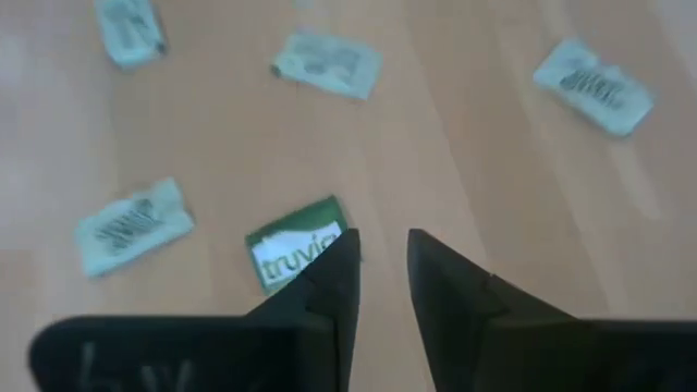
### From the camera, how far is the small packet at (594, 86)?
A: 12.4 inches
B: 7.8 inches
B: 7.8 inches

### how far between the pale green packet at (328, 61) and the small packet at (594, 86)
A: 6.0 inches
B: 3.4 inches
A: 6.0 inches

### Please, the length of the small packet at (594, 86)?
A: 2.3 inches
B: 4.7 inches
A: 2.3 inches

